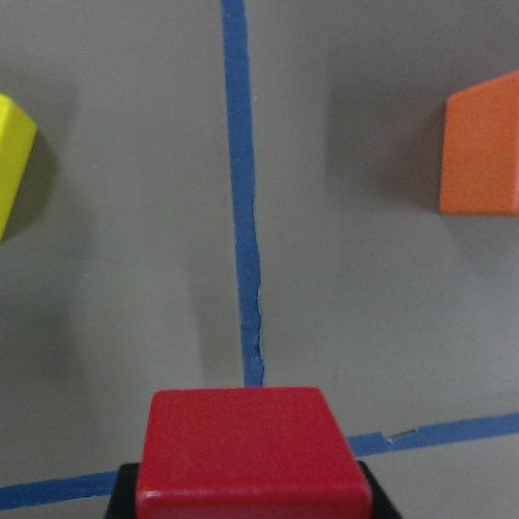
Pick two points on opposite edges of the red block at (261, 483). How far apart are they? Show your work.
Actual span: about 5.0 cm
Opposite edges: (139, 483), (367, 483)
Span in pixels = 367 - 139 = 228 px
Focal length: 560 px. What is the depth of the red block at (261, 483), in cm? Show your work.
Depth = focal length * actual span / span in pixels = 560 * 5.0 / 228 = 12.3 cm
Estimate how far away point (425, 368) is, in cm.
24.3
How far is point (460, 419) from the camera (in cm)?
24.8
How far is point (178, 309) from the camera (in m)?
0.226
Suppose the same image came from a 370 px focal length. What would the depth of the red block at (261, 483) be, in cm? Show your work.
Depth = focal length * actual span / span in pixels = 370 * 5.0 / 228 = 8.1 cm
